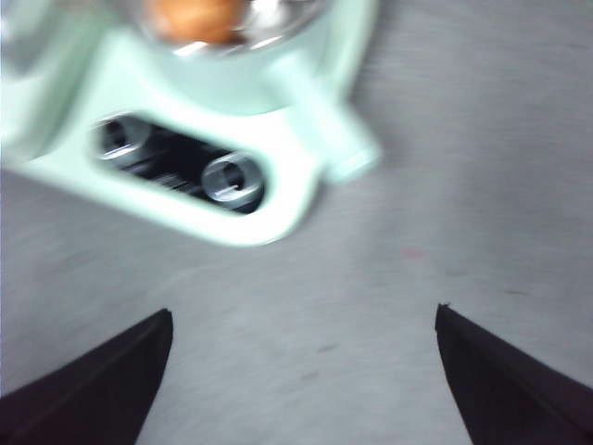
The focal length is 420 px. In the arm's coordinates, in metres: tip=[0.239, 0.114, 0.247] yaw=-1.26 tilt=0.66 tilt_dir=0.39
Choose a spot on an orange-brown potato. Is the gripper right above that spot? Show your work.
Orange-brown potato: at (182, 20)
Where the gripper would land: (318, 336)
Offset right in the picture ≈ -0.076 m
Offset up in the picture ≈ 0.172 m
Picture right, in the arm's axes = (cos(yaw), sin(yaw)) = (cos(-1.26), sin(-1.26)) = (0.306, -0.952)
Picture up, in the arm's axes = (-sin(yaw), cos(yaw)) = (0.952, 0.306)
Move = offset right × picture right + offset up × picture up = -0.076 × (0.306, -0.952) + 0.172 × (0.952, 0.306) = (0.140, 0.125) m
Target = tip + move = (0.239, 0.114) + (0.140, 0.125) = (0.379, 0.239) m
Length of the move = √(0.140² + 0.125²) = 0.188 m
Lined up (within 0.02 m)? 0.188 ≥ 0.02, so no
